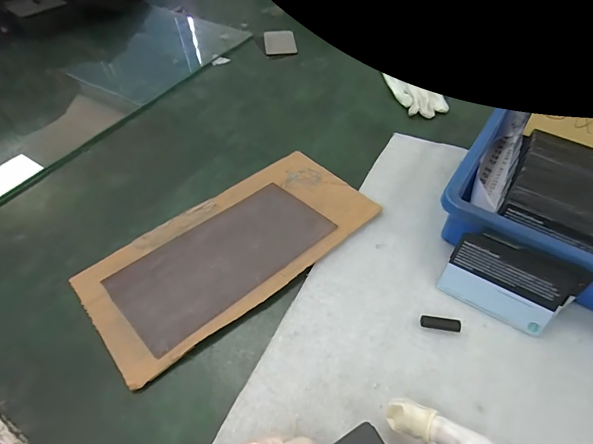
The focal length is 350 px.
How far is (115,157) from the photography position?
41.5 centimetres

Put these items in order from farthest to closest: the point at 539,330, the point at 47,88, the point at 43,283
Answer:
the point at 47,88 → the point at 43,283 → the point at 539,330

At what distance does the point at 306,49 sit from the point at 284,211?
382 mm

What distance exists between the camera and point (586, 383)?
258 mm

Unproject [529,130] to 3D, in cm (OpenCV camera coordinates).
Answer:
(25.7, -10.1, 38.3)

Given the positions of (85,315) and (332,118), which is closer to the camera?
(85,315)

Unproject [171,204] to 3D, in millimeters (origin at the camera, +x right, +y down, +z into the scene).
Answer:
(-138, -20, 384)

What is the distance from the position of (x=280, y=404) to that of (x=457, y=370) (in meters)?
0.139

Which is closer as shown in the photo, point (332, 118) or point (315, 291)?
point (315, 291)

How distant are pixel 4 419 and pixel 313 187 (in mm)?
328

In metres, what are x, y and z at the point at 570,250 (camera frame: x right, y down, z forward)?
(0.212, 0.022, 0.269)

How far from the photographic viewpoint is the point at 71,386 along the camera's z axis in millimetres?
266

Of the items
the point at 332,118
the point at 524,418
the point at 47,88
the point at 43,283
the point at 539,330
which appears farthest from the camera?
the point at 47,88

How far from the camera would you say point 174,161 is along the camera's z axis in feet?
1.395

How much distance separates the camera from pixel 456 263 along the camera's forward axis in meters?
0.305

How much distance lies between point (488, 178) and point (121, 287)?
40.3 centimetres

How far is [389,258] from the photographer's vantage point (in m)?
0.336

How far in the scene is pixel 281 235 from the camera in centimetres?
34.8

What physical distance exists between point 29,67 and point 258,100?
0.483m

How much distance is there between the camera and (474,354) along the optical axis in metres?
0.276

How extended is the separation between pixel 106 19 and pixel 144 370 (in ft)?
2.520

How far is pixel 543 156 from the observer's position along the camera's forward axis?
35.2 cm

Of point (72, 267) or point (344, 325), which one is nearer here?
point (344, 325)
